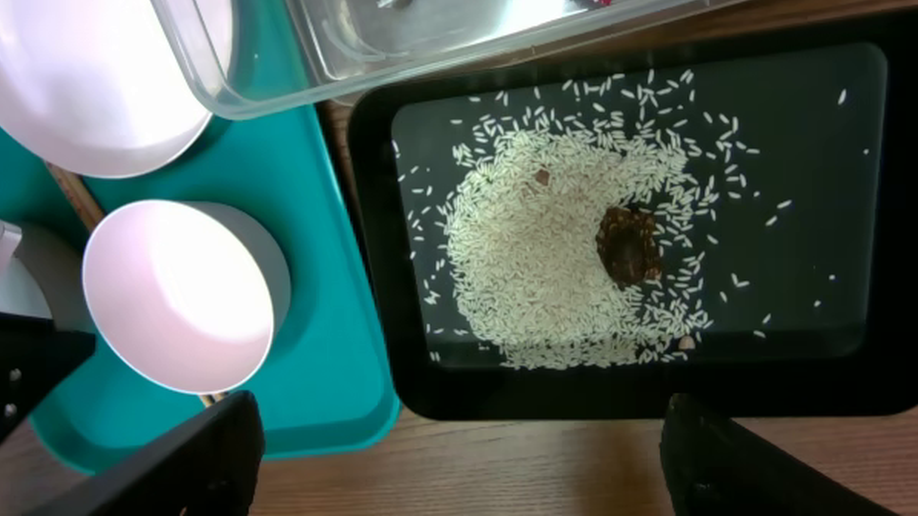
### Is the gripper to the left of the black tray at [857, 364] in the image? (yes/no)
Yes

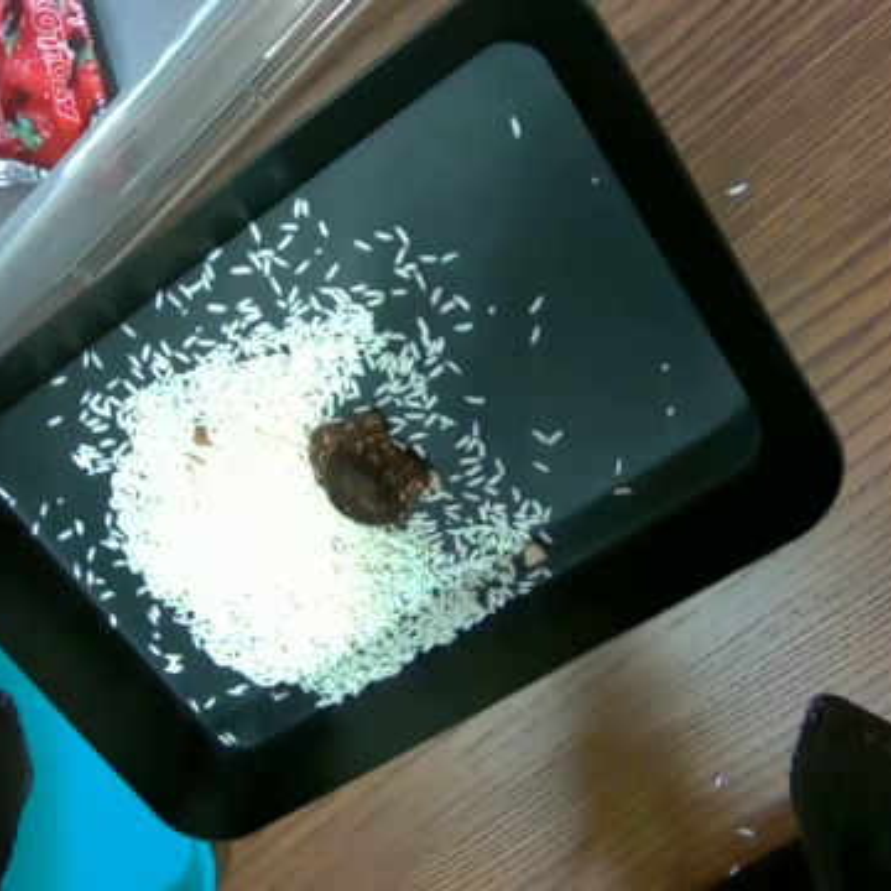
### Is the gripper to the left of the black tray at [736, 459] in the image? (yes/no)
Yes

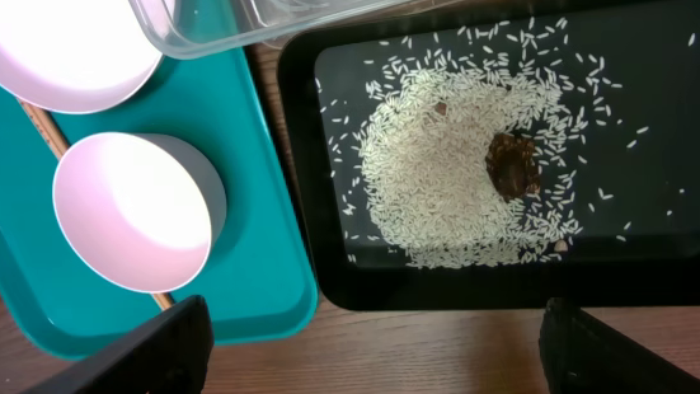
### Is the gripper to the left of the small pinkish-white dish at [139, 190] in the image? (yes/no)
No

